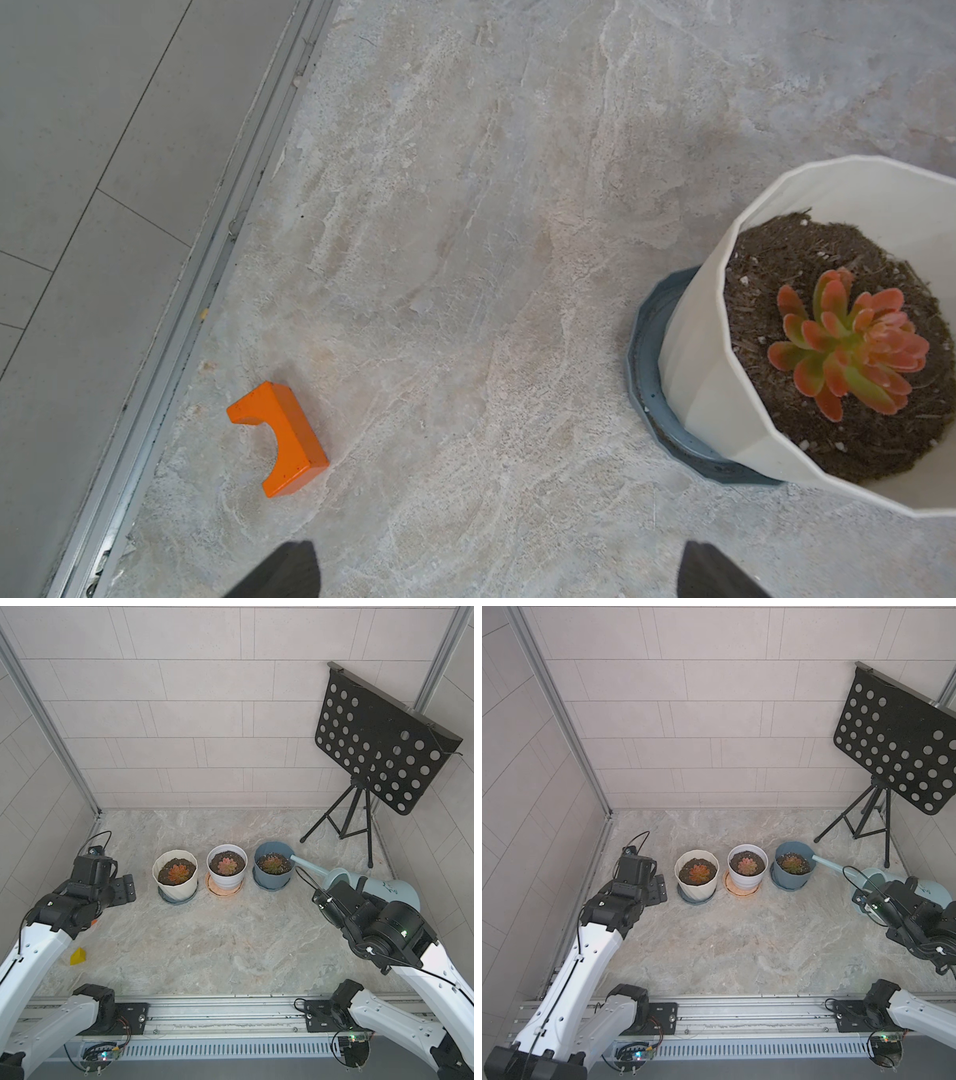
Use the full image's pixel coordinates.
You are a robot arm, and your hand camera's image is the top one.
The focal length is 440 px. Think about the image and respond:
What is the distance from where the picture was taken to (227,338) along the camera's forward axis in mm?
321

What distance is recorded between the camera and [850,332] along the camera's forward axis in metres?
0.190

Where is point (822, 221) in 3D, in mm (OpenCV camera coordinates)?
(179, -37, 219)

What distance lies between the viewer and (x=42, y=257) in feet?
0.925

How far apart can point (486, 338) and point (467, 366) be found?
22mm

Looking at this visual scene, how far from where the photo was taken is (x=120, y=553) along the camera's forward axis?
284 millimetres

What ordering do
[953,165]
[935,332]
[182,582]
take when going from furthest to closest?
1. [953,165]
2. [182,582]
3. [935,332]

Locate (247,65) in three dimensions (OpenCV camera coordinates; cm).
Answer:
(-20.2, -19.1, 40.0)

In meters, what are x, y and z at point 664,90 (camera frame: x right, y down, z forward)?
(0.153, -0.158, 0.353)

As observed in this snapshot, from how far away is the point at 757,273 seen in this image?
217 mm

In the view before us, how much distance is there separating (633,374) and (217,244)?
334 millimetres

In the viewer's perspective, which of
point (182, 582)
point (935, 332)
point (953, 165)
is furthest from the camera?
point (953, 165)

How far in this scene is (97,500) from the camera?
31.8cm

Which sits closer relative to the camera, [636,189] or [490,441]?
[490,441]

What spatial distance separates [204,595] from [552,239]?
0.312m

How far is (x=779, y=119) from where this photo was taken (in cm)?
33.8

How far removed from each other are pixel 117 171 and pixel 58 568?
25.6 cm

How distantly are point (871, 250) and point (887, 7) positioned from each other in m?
0.294

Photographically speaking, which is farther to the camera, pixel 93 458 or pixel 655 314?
pixel 93 458

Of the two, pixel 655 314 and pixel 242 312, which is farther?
pixel 242 312

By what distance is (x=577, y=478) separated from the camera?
275 mm

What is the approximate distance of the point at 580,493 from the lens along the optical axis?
27.2 centimetres

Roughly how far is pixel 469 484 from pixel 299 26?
405 millimetres
